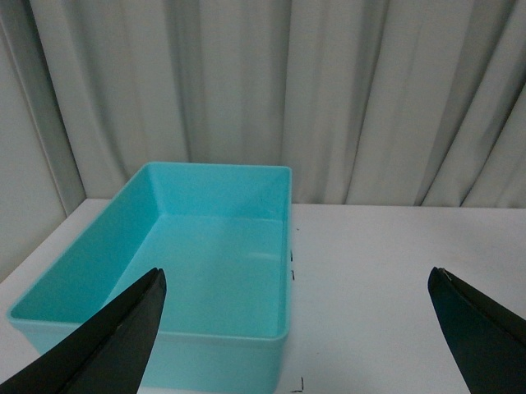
Compared with the jaws, the teal bin at (209, 283) is off to the left.
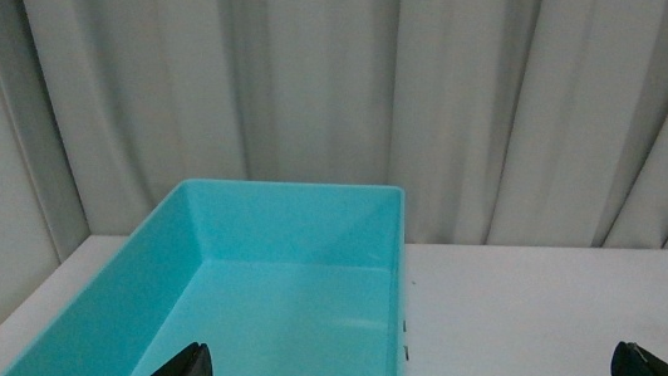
Compared with the jaws, the teal box at (290, 188) is off to the left.
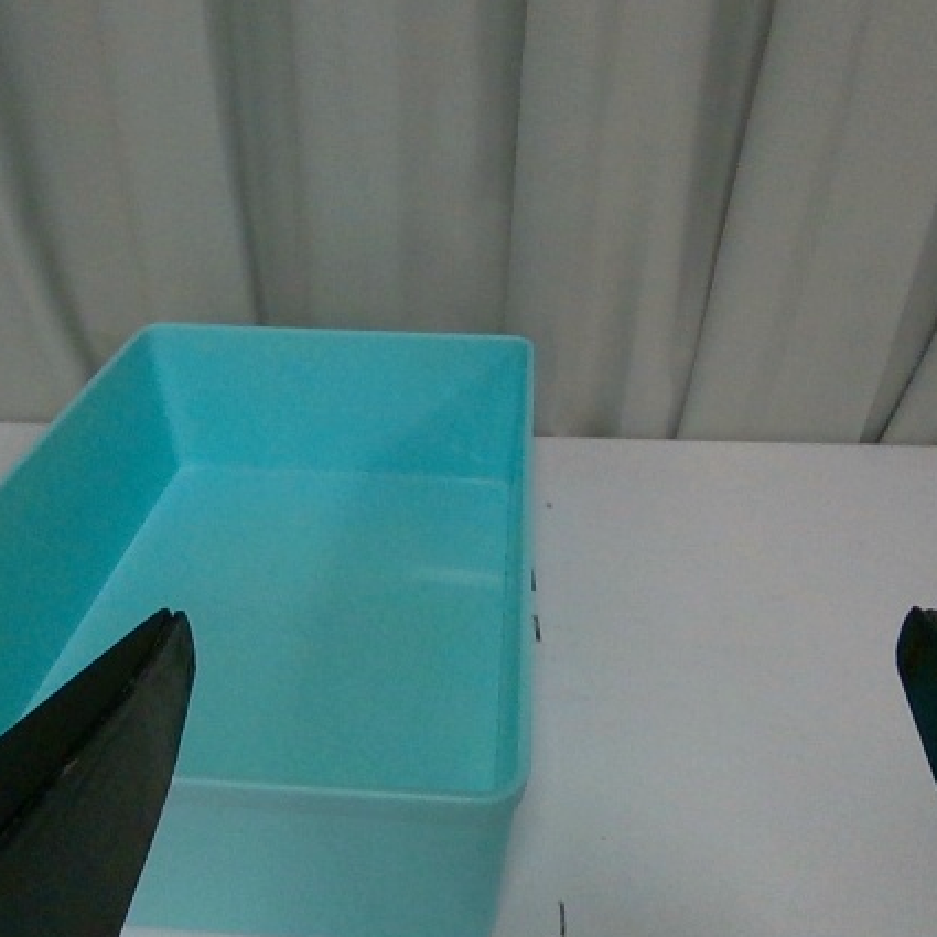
Compared with the jaws, the turquoise bin at (303, 572) is off to the left.
